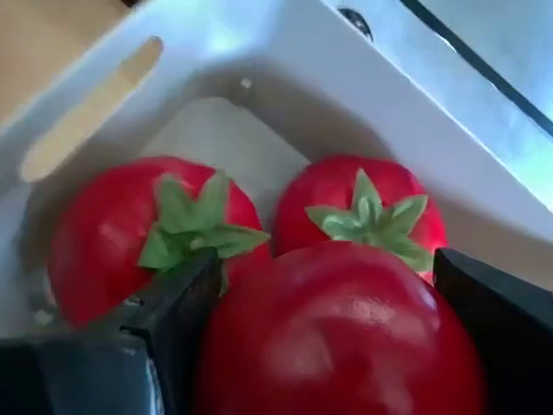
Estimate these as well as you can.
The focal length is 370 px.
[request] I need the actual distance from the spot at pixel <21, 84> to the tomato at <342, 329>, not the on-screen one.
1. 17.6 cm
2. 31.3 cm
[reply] 1. 17.6 cm
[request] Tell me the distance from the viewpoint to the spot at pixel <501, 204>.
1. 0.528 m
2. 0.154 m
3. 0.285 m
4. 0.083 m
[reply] 2. 0.154 m
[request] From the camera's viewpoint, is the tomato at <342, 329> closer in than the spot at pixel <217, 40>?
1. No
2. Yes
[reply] 2. Yes
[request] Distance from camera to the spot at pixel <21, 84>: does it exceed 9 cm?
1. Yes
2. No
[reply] 1. Yes
